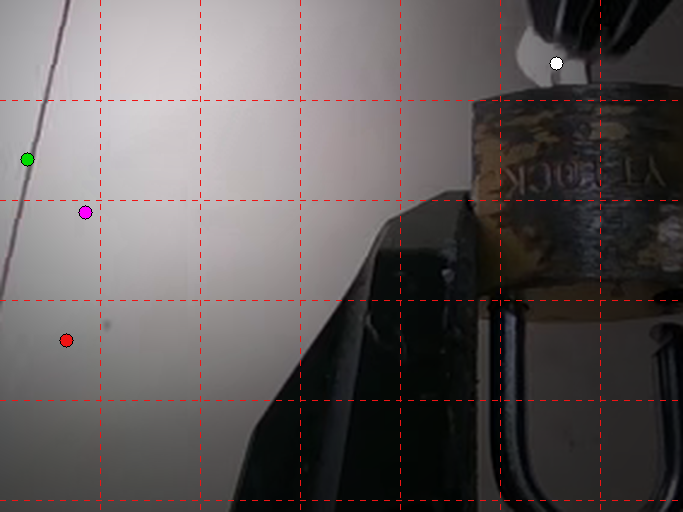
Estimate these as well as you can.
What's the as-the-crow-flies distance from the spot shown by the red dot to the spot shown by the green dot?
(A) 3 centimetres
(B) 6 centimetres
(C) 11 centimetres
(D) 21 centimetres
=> B
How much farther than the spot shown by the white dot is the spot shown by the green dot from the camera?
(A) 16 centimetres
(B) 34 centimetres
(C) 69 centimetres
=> A
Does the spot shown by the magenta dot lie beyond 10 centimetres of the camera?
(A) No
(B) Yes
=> B
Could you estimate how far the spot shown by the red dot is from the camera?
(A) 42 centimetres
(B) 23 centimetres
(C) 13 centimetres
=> B
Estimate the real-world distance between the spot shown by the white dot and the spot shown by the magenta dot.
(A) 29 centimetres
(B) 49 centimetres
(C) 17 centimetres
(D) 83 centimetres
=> C
